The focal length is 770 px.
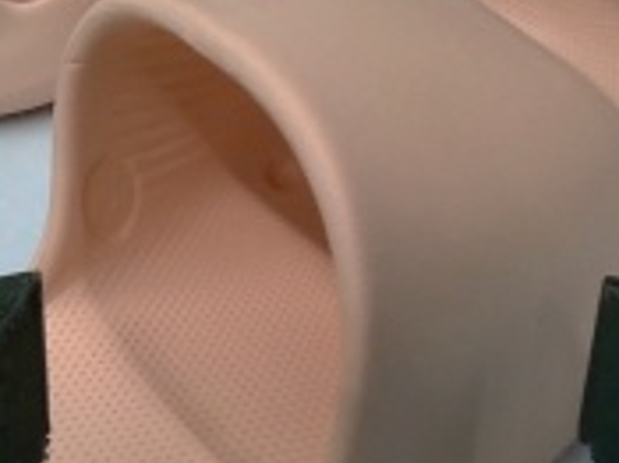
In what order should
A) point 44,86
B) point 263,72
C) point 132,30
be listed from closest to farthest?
1. point 263,72
2. point 132,30
3. point 44,86

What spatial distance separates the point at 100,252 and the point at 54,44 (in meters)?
0.110

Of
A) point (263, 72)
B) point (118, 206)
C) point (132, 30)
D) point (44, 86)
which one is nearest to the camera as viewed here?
point (263, 72)

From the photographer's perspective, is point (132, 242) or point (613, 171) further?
point (132, 242)

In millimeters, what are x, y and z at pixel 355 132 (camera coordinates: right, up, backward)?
(6, 13, -106)

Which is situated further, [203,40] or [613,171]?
[613,171]

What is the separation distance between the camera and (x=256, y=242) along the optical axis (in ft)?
0.572

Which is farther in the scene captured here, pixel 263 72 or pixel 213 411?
pixel 213 411

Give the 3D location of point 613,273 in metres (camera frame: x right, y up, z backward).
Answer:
(0.052, -0.007, -0.138)

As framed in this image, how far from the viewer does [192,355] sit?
0.504 feet

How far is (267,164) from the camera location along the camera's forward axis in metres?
0.179

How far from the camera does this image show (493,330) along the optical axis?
0.382 feet

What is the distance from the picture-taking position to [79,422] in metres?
0.139

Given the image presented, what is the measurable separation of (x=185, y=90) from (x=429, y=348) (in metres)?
0.080

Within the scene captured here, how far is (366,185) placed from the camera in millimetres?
103

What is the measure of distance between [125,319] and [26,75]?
0.124 m

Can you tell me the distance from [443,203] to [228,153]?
7.5cm

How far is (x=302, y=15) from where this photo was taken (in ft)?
0.395

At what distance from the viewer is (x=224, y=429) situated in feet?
0.471

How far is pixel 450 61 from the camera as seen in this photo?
0.417ft

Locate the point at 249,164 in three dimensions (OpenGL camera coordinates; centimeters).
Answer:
(-1.4, 1.5, -17.8)

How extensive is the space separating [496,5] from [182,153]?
0.091 m
